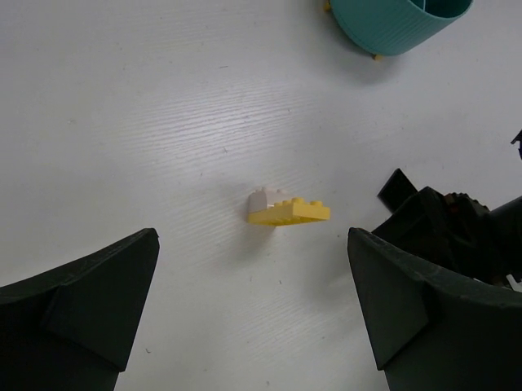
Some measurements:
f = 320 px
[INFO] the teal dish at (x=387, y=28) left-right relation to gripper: Right
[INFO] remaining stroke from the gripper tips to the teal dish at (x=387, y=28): 0.27 metres
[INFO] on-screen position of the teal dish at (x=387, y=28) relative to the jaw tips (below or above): Above
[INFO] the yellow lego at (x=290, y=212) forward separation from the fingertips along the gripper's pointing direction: 0.06 metres
